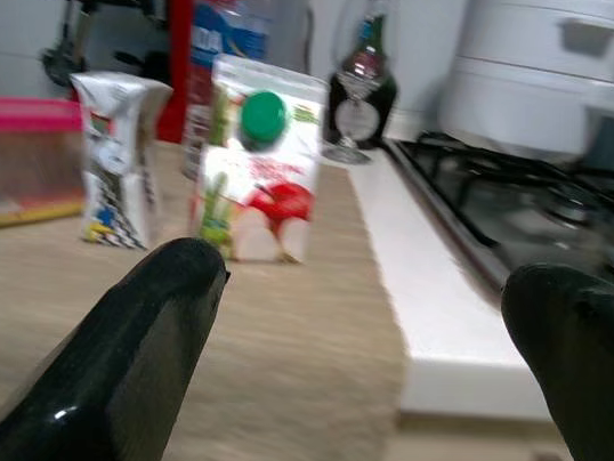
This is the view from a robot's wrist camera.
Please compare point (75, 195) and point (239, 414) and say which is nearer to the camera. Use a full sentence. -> In this photo, of point (75, 195) and point (239, 414), the one closer to the camera is point (239, 414).
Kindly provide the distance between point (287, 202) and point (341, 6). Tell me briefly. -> The estimated distance from point (341, 6) to point (287, 202) is 0.515 metres.
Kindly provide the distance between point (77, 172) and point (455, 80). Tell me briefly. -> As the crow flies, point (77, 172) to point (455, 80) is 0.445 metres.
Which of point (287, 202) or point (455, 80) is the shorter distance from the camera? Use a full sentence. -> Comparing how far point (287, 202) and point (455, 80) are from the camera, the nearer is point (287, 202).
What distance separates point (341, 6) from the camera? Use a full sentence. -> From where the picture was taken, point (341, 6) is about 0.682 metres away.
